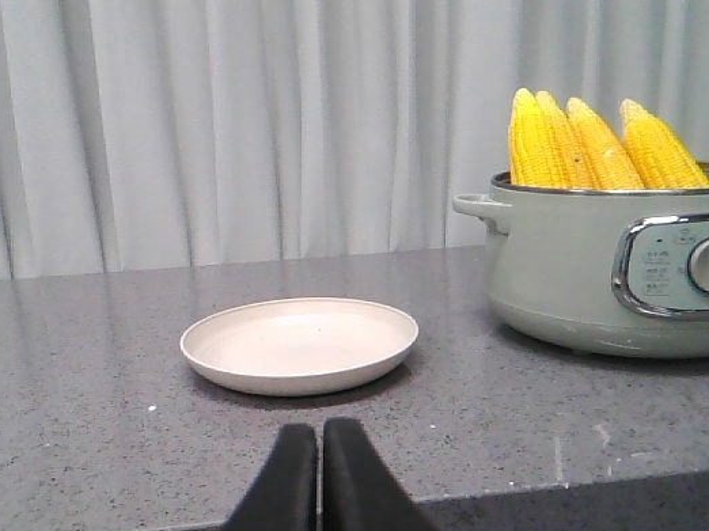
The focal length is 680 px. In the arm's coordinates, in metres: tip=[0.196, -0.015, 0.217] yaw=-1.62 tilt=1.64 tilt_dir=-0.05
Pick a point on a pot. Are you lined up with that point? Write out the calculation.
Pot: pixel (617, 272)
Where the gripper would land if lowered vertically: below the picture
Error right in the picture ≈ 0.214 m
Error up in the picture ≈ 0.358 m
Picture right, in the arm's axes = (cos(yaw), sin(yaw)) = (cos(-1.62), sin(-1.62)) = (-0.049, -0.999)
Picture up, in the arm's axes = (-sin(yaw), cos(yaw)) = (0.999, -0.049)
Move = error right × picture right + error up × picture up = 0.214 × (-0.049, -0.999) + 0.358 × (0.999, -0.049) = (0.347, -0.231) m
Goal = tip + move = (0.196, -0.015) + (0.347, -0.231) = (0.543, -0.246) m
Distance to move = √(0.347² + (-0.231)²) = 0.417 m
Lined up (within 0.02 m)? 0.417 ≥ 0.02, so no
